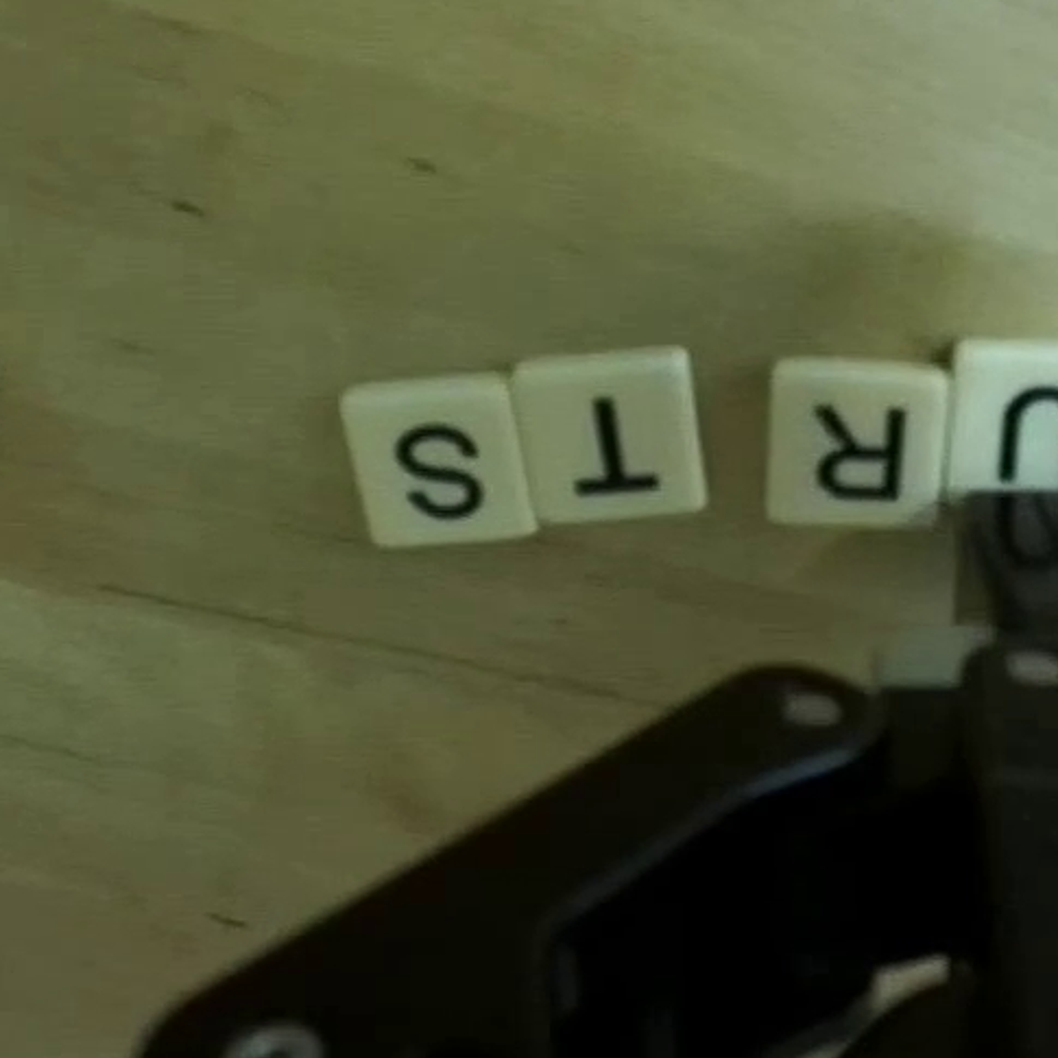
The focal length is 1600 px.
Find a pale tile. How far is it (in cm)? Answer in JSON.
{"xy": [428, 424], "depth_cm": 17.2}
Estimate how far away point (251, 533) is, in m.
0.18
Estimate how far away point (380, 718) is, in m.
0.19
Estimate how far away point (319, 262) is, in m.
0.17
